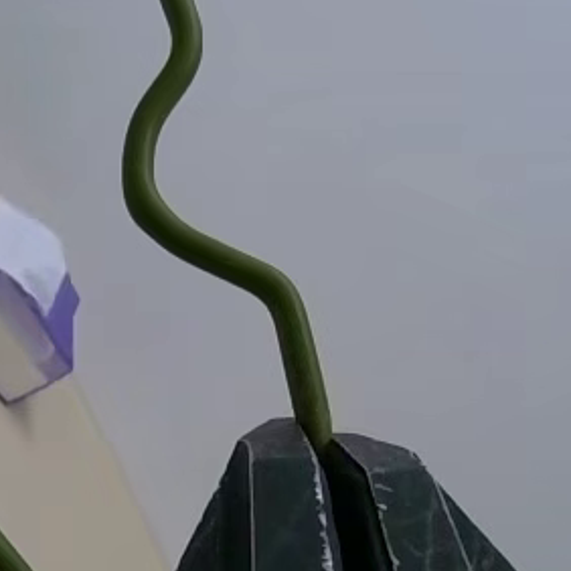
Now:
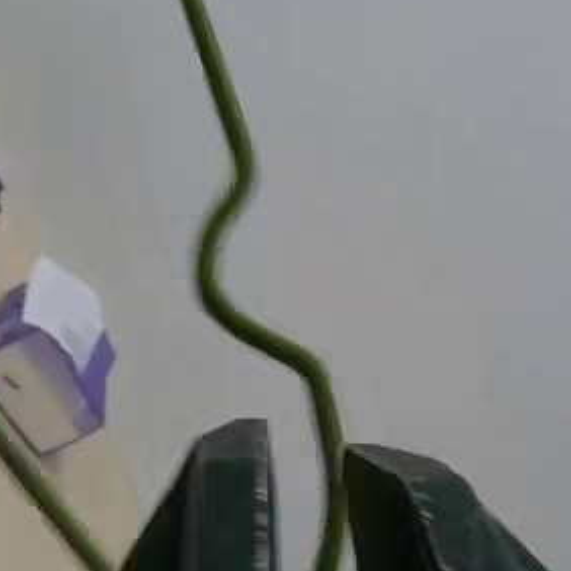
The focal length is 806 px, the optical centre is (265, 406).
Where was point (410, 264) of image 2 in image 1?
[376, 196]
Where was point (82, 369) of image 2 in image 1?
[47, 313]
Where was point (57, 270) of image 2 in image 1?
[15, 212]
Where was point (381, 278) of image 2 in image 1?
[348, 212]
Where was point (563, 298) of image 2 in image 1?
[531, 226]
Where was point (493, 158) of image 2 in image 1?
[457, 85]
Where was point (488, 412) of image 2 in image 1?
[459, 343]
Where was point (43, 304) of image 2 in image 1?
[3, 248]
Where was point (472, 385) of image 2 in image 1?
[442, 318]
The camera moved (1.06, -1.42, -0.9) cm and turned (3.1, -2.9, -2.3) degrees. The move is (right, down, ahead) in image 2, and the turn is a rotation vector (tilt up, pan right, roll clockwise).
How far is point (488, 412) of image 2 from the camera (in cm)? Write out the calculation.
In image 1: (459, 343)
Lens distortion: small
With the camera's turn undone = (459, 343) rotated by (-3.1, 2.9, 2.3) degrees = (504, 395)
Parallax in y = 395 - 412 = -17 px
Pixels from centre = 395 - 406 = -11 px
Depth = (focal length * move down - pixels from centre * move ahead) / parallax = (806 * (-1.42) - (-11) * (-0.9)) / (-17) = (-1144.52 - 9.9) / (-17) = -1154.42 / (-17) = 67.9 cm
